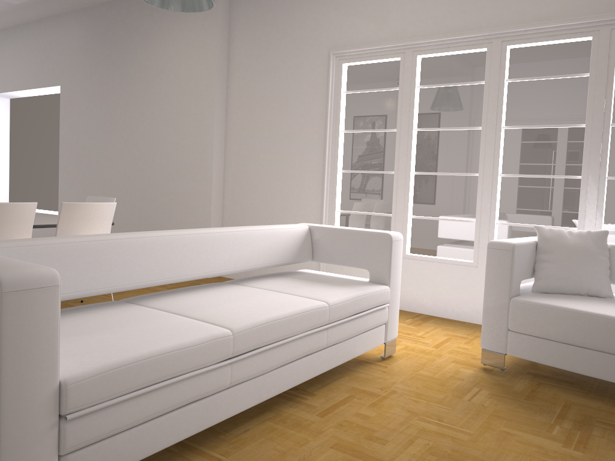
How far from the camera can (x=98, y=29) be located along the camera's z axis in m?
7.36

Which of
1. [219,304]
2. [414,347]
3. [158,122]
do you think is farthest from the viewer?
[158,122]

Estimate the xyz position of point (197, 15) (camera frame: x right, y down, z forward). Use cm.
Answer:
(-129, -239, 624)

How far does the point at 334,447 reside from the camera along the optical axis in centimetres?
232

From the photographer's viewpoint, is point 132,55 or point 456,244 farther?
point 132,55

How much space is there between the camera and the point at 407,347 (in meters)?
3.84

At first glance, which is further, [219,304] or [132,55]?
[132,55]

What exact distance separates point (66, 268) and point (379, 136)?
11.6 ft

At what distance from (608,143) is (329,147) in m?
2.50

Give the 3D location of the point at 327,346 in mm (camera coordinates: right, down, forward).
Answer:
(106, 686, 2883)

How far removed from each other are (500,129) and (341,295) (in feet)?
7.76

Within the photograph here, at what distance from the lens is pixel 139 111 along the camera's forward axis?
271 inches

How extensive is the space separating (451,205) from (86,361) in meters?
3.69

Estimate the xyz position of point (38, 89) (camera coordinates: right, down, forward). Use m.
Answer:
(-4.24, -2.05, 8.40)

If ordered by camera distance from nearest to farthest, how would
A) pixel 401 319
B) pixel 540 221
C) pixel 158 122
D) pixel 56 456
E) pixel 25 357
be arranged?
pixel 25 357 → pixel 56 456 → pixel 540 221 → pixel 401 319 → pixel 158 122

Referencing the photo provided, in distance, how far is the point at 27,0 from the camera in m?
6.76

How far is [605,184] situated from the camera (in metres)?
4.05

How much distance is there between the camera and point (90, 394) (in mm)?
1701

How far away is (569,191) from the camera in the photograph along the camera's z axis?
13.9 ft

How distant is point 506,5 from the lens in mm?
4428

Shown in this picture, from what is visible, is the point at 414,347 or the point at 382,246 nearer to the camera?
the point at 382,246

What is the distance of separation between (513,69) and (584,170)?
40.2 inches

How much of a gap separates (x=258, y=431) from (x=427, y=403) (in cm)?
96
